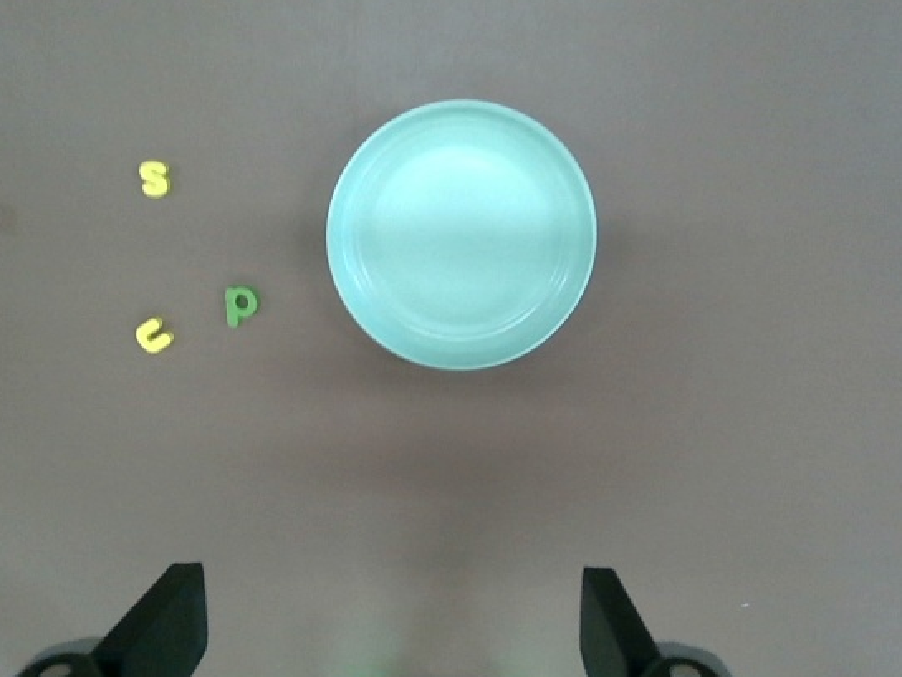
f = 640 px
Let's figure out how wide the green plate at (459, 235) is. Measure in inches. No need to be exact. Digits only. 8
